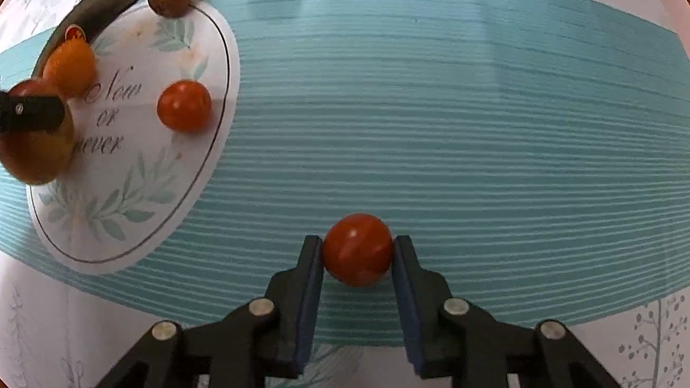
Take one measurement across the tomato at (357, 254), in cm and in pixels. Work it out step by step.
Physical size ≈ 2.7 cm
Endpoints: (357, 213), (357, 286)
Apparent size = 286 - 213 = 73 px
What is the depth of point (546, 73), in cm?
16.9
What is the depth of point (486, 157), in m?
0.153
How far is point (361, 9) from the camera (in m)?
0.185
